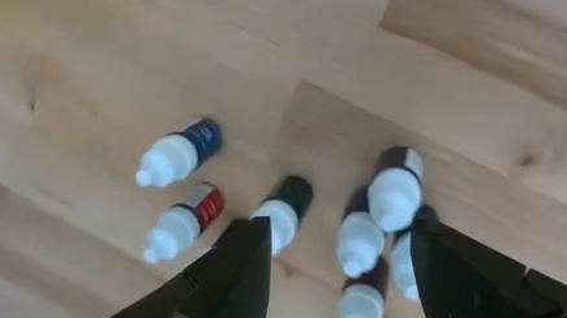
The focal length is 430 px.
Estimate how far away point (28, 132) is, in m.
0.222
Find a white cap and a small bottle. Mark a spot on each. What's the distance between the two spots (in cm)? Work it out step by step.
White cap: at (361, 300), depth ≈ 16.7 cm
Small bottle: at (183, 150), depth ≈ 16.4 cm
Offset across the image ≈ 9.1 cm
Depth offset = 16.7 − 16.4 = 0.3 cm
Straight-line distance = √(offset across the image² + depth offset²) = √(9.1² + 0.3²) = 9.1 cm
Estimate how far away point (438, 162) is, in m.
0.171
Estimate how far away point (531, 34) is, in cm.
14.5
